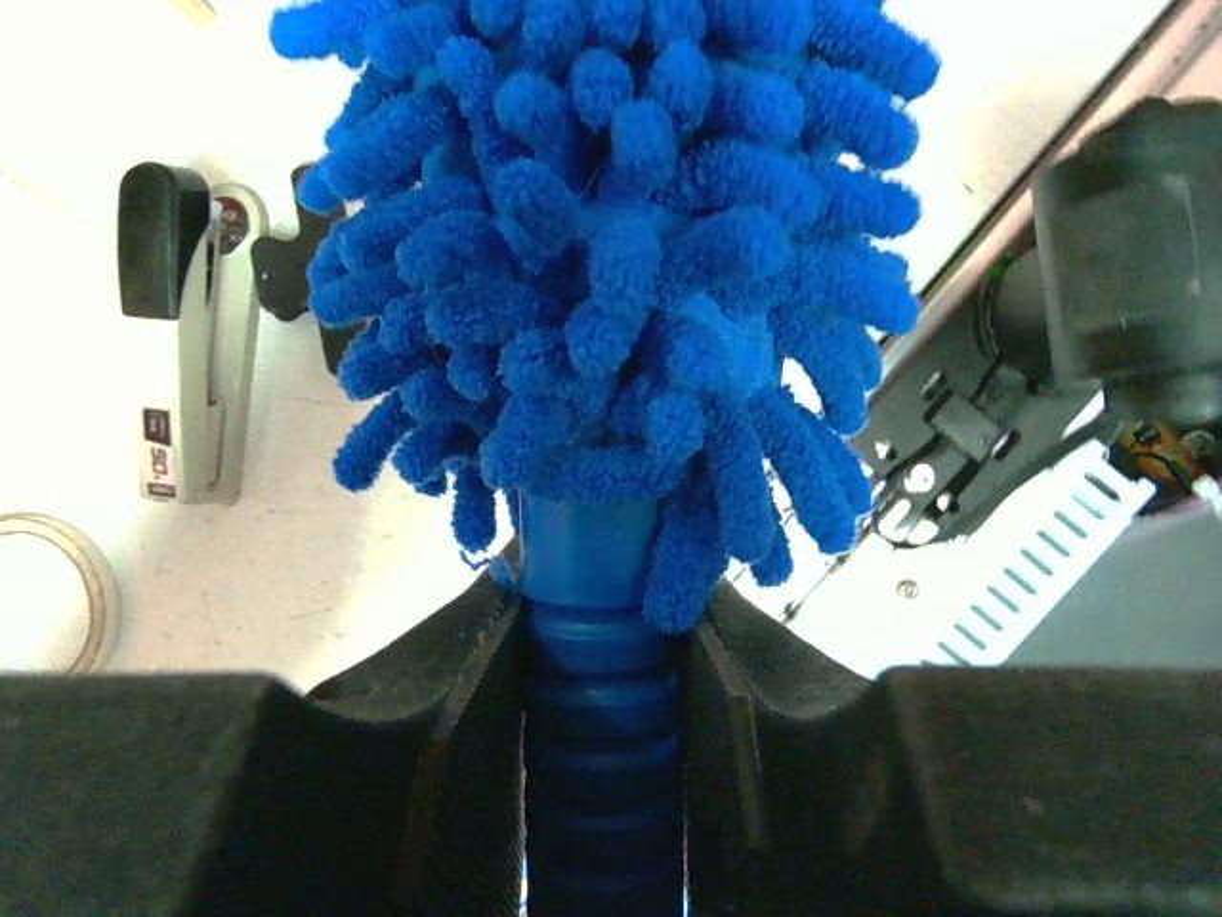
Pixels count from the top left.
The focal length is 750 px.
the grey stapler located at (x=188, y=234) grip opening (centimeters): 5
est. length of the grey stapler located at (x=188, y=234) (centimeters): 14
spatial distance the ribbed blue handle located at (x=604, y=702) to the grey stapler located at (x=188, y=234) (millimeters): 304
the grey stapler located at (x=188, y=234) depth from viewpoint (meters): 0.31
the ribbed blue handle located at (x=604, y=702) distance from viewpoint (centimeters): 11
